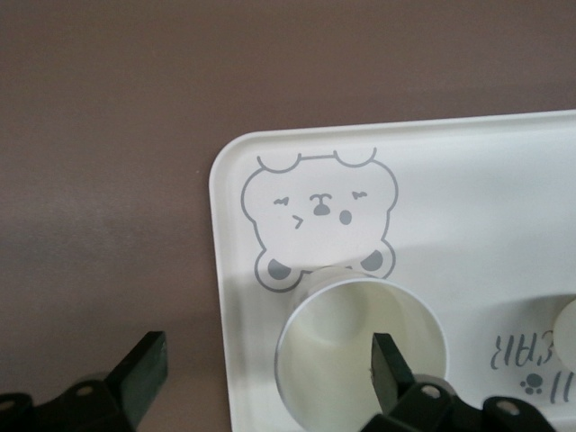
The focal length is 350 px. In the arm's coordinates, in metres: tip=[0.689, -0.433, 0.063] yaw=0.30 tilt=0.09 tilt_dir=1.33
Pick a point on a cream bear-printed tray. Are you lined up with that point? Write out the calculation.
Cream bear-printed tray: at (454, 211)
Where the gripper would land: (271, 311)
Gap right in the picture ~ 0.125 m
Gap up in the picture ~ 0.065 m
Picture right, in the arm's axes = (cos(yaw), sin(yaw)) = (cos(0.30), sin(0.30)) = (0.955, 0.296)
Picture up, in the arm's axes = (-sin(yaw), cos(yaw)) = (-0.296, 0.955)
Move = gap right * picture right + gap up * picture up = 0.125 * (0.955, 0.296) + 0.065 * (-0.296, 0.955) = (0.100, 0.099) m
Target = tip + move = (0.689, -0.433) + (0.100, 0.099) = (0.789, -0.334) m
Length of the move = sqrt(0.100**2 + 0.099**2) = 0.141 m
Lined up (within 0.02 m)? 0.141 >= 0.02, so no
